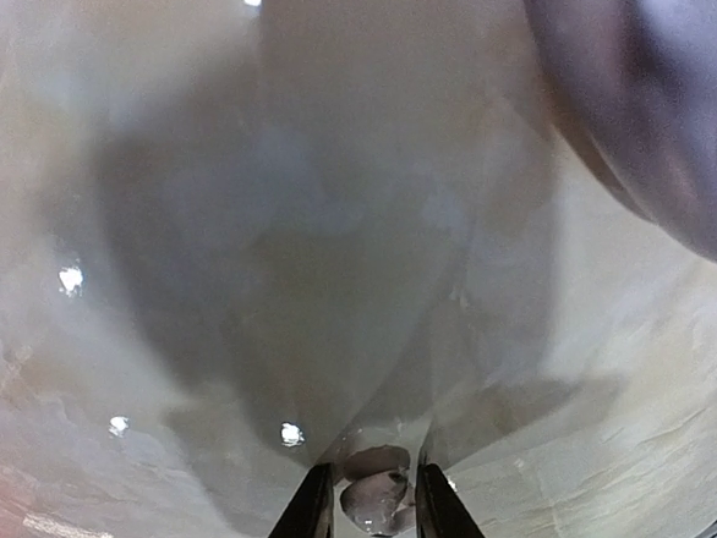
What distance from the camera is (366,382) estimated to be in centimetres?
7.7

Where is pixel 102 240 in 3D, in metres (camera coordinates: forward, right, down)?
(0.058, -0.041, -0.005)

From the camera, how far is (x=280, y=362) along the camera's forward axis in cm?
7.3

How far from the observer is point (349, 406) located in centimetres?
8.0

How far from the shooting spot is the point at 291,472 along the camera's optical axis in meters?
0.093

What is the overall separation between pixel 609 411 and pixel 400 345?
0.217ft

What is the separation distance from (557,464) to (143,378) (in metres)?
0.110

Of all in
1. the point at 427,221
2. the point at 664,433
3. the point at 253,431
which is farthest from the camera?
the point at 664,433

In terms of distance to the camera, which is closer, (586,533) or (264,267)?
(264,267)

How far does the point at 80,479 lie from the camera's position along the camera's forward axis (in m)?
0.096

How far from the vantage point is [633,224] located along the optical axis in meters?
0.063

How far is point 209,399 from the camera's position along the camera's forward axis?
0.078 meters

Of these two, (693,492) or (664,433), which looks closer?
(664,433)

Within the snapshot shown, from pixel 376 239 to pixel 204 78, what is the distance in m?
0.033

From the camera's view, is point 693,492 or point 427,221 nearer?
point 427,221

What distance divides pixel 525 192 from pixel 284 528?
0.071 metres

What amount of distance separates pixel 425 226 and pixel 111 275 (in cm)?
5.1

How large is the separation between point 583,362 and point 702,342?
0.138ft

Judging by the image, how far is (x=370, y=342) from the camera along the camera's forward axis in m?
0.072

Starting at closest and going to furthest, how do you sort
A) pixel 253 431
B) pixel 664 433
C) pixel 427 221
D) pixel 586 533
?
pixel 427 221 < pixel 253 431 < pixel 664 433 < pixel 586 533

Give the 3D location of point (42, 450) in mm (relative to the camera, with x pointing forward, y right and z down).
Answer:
(89, -92, 52)

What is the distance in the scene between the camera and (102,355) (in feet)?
0.231

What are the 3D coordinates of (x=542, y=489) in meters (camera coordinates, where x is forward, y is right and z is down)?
(0.111, 0.058, 0.070)
